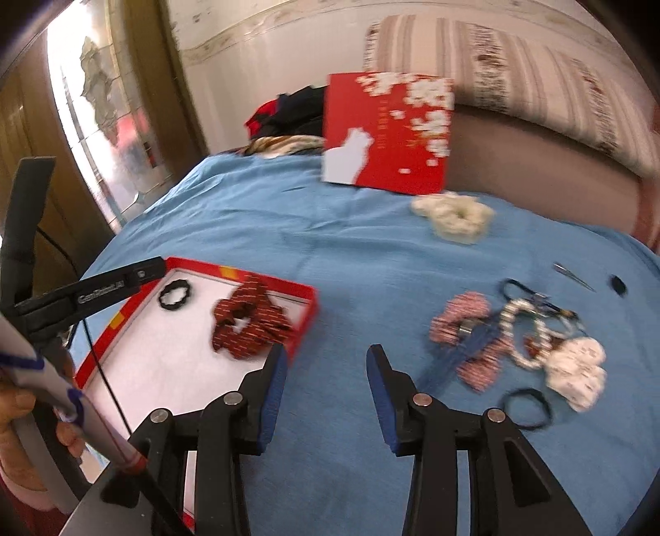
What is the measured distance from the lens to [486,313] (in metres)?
0.212

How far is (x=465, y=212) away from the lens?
12.69 inches

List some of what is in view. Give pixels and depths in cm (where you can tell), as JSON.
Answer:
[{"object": "black ring", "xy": [176, 296]}, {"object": "black hair tie", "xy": [526, 408]}, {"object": "cream scrunchie", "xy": [454, 219], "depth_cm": 31.8}, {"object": "tilted red lid", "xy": [388, 132], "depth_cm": 38.1}]

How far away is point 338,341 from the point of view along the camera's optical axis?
246 mm

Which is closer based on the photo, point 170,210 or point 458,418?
point 458,418

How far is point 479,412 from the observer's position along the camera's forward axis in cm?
17.3

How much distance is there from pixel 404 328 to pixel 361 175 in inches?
12.58

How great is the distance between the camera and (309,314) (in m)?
0.254

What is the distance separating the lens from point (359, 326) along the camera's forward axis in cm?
25.3

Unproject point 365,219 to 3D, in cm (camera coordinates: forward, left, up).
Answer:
(38.2, -6.2, 10.2)

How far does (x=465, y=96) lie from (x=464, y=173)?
0.542 feet

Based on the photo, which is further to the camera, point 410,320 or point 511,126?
point 511,126

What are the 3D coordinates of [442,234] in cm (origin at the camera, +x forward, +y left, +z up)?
(32.4, -16.3, 7.1)

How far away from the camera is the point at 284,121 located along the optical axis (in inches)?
25.22

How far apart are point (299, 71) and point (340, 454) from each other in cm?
99.7

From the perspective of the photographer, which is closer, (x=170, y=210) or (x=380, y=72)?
(x=380, y=72)

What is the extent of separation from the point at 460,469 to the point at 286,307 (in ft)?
0.780

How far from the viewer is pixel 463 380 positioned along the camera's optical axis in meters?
0.196
